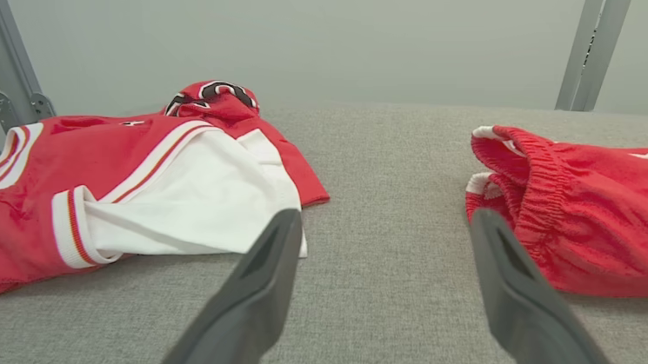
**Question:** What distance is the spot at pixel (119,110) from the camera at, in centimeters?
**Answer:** I'd estimate 86.0 cm.

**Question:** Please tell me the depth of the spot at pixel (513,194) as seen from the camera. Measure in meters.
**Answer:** Depth: 0.245 m.

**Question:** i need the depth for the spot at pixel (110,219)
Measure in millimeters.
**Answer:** About 244 mm from the camera.

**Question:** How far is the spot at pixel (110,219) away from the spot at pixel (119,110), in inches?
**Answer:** Roughly 27.2 in.

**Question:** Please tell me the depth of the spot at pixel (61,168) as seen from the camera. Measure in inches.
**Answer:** The spot at pixel (61,168) sits about 10.9 in away.

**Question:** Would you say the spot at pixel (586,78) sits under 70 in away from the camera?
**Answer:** Yes

